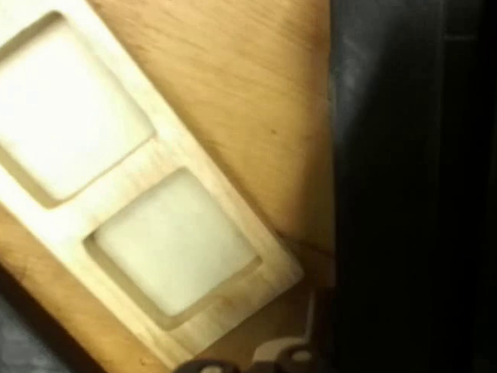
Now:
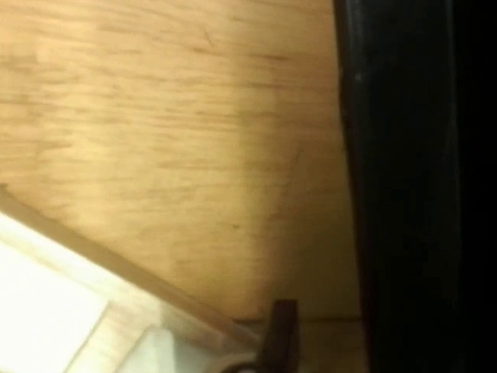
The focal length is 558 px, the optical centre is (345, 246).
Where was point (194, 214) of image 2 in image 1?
[244, 105]
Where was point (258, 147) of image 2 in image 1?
[321, 73]
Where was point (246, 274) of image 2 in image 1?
[264, 177]
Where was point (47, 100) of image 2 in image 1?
out of view
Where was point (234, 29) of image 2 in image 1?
out of view
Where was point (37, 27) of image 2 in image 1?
out of view
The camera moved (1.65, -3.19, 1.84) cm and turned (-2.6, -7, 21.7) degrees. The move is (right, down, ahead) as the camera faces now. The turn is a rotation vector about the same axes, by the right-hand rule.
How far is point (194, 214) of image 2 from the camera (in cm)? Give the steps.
In image 1: (244, 105)
Lens distortion: small
With the camera's turn undone = (244, 105) rotated by (2.6, 7, -21.7) degrees = (262, 116)
Disparity in y = 116 - 214 = -98 px
Pixels from centre = 116 - 246 = -130 px
Depth = (focal length × move down - pixels from centre × move ahead) / disparity = (558 × (-3.19) - (-130) × 1.84) / (-98) = (-1780.02 - (-239.2)) / (-98) = -1540.82 / (-98) = 15.7 cm
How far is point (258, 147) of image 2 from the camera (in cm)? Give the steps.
In image 1: (321, 73)
Lens distortion: small
With the camera's turn undone = (321, 73) rotated by (2.6, 7, -21.7) degrees = (320, 55)
Disparity in y = 55 - 147 = -92 px
Pixels from centre = 55 - 246 = -191 px
Depth = (focal length × move down - pixels from centre × move ahead) / disparity = (558 × (-3.19) - (-191) × 1.84) / (-92) = (-1780.02 - (-351.44)) / (-92) = -1428.58 / (-92) = 15.5 cm
